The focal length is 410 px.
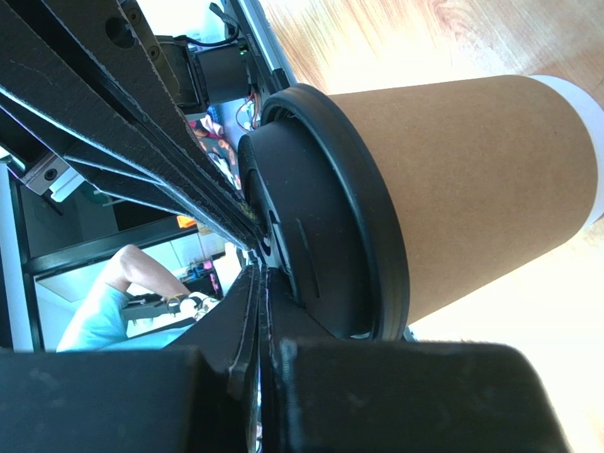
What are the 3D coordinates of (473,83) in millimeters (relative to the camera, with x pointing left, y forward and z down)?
(-56, 139, -47)

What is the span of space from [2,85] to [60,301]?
16.034 feet

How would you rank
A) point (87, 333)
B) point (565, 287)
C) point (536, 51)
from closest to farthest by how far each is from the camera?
1. point (536, 51)
2. point (565, 287)
3. point (87, 333)

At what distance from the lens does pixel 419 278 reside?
0.109 meters

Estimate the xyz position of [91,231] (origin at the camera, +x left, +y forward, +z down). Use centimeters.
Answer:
(255.4, 468.4, 6.6)

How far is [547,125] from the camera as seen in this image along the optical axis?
0.419 feet

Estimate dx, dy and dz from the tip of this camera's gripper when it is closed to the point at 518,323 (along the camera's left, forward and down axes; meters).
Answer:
(-0.116, 0.051, 0.029)

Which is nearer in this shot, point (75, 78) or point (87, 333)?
point (75, 78)

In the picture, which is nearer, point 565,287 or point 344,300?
point 344,300

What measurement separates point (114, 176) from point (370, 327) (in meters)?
0.122

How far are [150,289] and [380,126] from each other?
1113 mm

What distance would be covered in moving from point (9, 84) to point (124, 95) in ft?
0.100

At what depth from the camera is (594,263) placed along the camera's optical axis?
154 millimetres

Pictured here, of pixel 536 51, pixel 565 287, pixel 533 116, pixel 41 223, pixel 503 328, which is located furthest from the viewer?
pixel 41 223

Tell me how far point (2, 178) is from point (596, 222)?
5087mm

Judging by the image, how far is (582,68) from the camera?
0.136 meters

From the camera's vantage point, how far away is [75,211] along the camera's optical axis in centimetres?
470.4

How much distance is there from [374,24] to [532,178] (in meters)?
0.152

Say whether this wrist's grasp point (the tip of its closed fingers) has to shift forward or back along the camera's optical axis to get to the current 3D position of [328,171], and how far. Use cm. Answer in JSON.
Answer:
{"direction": "back", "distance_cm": 4.1}

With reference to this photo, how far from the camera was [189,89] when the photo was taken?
1.429 feet

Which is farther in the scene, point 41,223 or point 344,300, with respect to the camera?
point 41,223

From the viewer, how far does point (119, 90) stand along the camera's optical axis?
12.0cm

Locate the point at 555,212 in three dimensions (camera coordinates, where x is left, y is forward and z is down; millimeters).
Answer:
(-76, 129, -4)

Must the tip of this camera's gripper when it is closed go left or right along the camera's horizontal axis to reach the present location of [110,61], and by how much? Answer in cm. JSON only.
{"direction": "left", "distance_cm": 4.2}

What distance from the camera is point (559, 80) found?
0.143 m

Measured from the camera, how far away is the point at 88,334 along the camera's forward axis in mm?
1016

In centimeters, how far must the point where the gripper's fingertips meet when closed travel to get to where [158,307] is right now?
100.0
